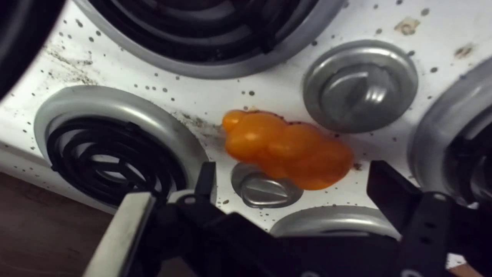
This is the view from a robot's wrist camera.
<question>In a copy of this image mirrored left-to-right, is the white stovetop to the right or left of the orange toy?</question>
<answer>left</answer>
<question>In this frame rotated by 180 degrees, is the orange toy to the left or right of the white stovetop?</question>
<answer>right</answer>
